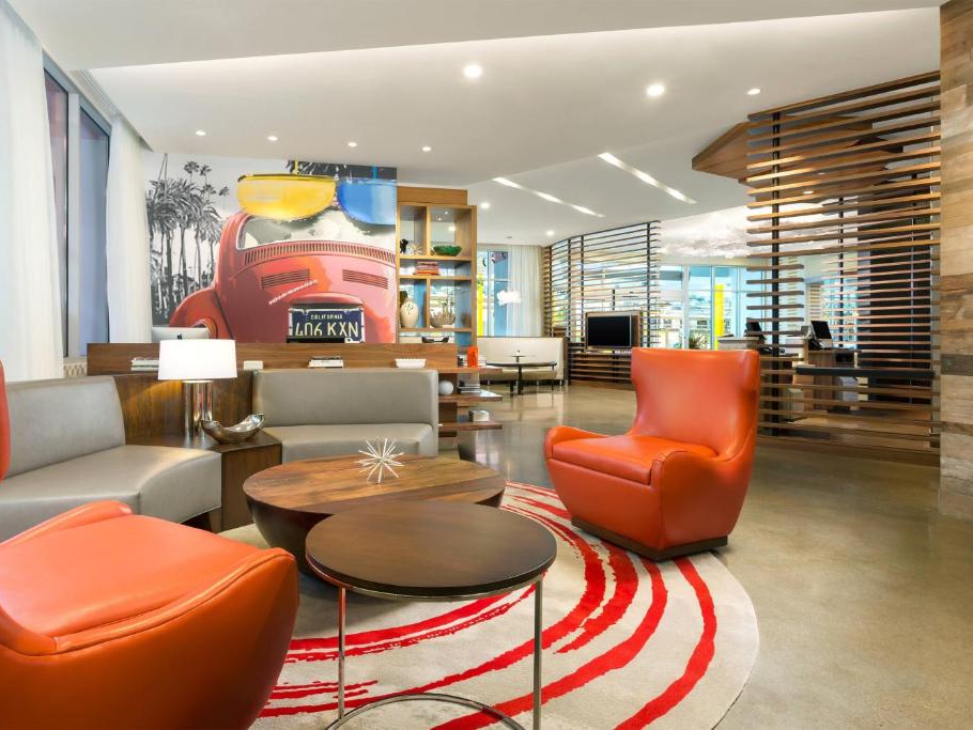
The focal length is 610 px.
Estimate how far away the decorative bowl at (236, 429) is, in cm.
314.3
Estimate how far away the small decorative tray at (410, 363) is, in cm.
464.5
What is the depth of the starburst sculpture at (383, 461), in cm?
263.3
